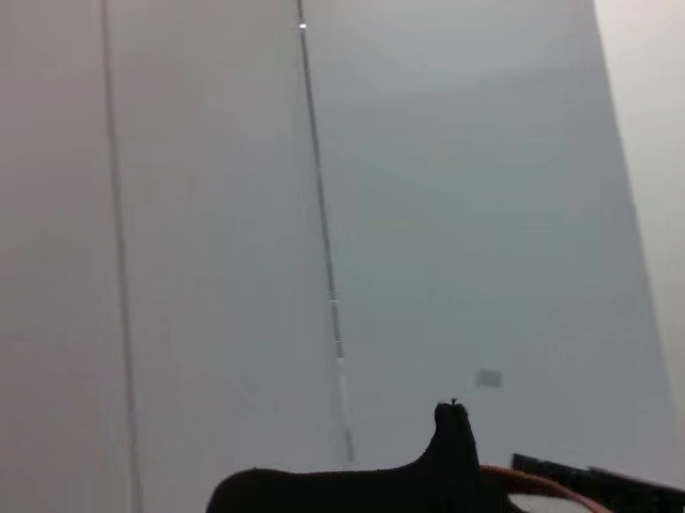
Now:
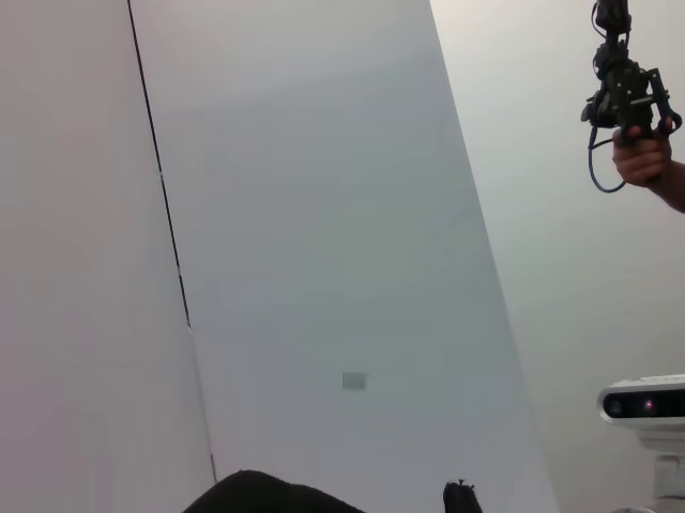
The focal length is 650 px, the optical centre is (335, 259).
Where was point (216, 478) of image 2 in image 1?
[347, 452]
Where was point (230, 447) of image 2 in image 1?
[362, 425]
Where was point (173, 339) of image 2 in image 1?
[319, 318]
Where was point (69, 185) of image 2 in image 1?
[244, 170]
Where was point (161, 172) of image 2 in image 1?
[318, 167]
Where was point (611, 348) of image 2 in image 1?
out of view
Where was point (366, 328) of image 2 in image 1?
[504, 329]
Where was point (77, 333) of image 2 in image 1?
[242, 302]
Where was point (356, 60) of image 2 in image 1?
[518, 63]
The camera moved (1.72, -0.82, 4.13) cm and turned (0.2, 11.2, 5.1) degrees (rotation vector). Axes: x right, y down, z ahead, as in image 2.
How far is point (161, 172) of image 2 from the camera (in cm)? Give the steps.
Same point in image 1: (318, 167)
Lens distortion: small
Without the rotation = (318, 167) rotated by (-0.2, -11.2, -5.1) degrees = (180, 175)
Parallax in x = 180 - 161 = 19 px
Pixels from centre = 180 - 335 = -155 px
Depth = (focal length · move right - pixels from centre · move ahead) / parallax = (650 · 1.72 - (-155) · 4.13) / 19 = (1118 - (-640.15)) / 19 = 1758.15 / 19 = 92.5 cm
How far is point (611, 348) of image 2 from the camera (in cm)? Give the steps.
Same point in image 1: out of view, so can't triangulate
Depth by eye ≈ 189.1 cm
